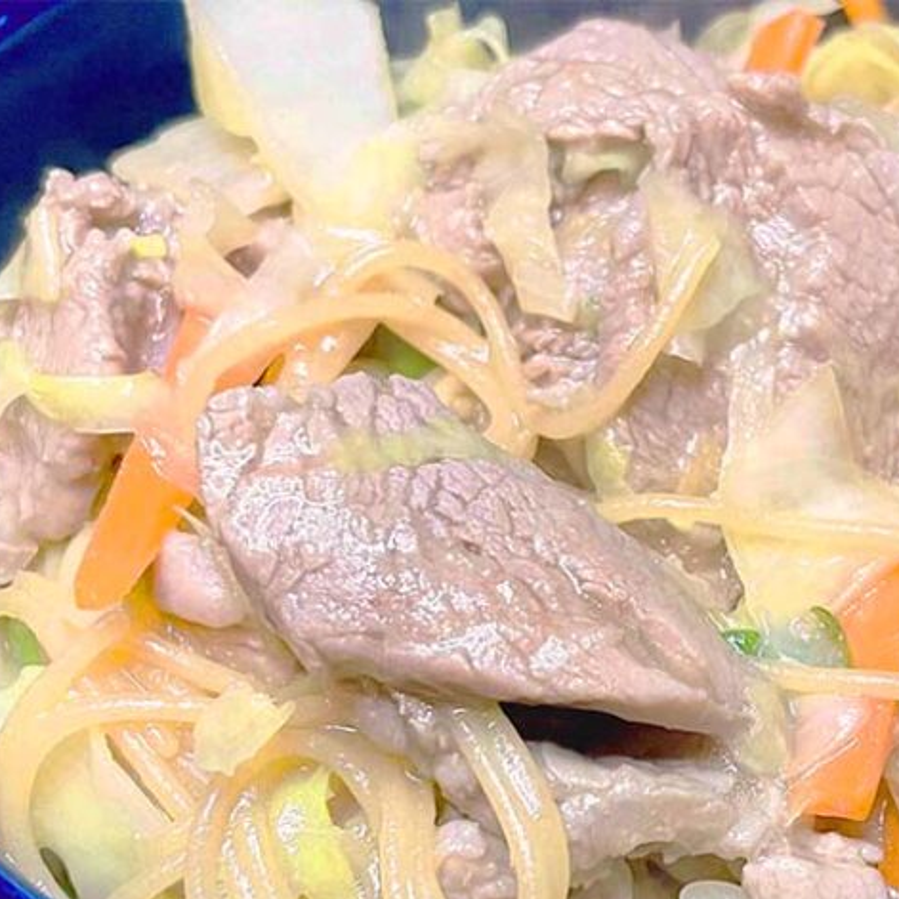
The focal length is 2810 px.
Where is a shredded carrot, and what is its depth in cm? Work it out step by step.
Location: (138, 504)
Edges: (100, 607), (199, 317)
Size in pixels = √((199 - 100)² + (607 - 317)²) = 306 px
Physical size ≈ 3.0 cm
Distance from the camera = focal length × physical size / size in pixels = 2810 × 3.0 / 306 = 27.5 cm
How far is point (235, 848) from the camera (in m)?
0.27
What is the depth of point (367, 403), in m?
0.27
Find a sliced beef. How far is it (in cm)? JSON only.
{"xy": [794, 216], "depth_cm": 29.8}
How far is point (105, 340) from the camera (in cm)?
28.9
